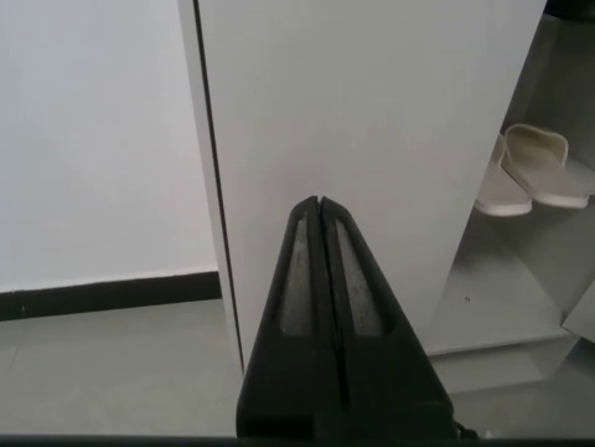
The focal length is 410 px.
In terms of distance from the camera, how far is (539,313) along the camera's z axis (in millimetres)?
550

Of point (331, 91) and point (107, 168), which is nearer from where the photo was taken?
point (331, 91)

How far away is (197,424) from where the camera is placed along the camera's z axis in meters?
0.55

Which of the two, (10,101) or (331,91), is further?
(10,101)

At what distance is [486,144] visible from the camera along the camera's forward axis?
0.31 meters

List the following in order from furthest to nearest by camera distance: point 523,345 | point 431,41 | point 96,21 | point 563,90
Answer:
point 523,345 > point 563,90 > point 96,21 > point 431,41

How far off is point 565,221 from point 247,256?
442 millimetres

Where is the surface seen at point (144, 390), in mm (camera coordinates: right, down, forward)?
(-225, 245, 585)

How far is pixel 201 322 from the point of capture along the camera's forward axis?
2.214ft

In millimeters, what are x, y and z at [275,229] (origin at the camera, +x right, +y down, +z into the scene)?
(-17, 4, 315)

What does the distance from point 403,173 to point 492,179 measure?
0.18 meters

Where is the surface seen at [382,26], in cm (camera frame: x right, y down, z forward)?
(4.9, -11.4, 23.7)

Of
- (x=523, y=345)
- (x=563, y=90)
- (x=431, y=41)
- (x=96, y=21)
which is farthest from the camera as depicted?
(x=523, y=345)

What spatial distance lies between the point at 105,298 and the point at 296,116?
0.56 meters

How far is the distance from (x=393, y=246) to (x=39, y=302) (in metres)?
0.60

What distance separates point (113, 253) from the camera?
62.6 cm

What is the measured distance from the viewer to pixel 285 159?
278 mm

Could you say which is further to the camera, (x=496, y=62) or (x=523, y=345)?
(x=523, y=345)

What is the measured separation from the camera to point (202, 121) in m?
0.25

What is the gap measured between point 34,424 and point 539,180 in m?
0.71

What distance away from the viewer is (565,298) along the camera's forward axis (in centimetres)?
54.0

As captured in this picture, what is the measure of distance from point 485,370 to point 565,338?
0.12m

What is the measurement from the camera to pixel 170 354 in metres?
0.63
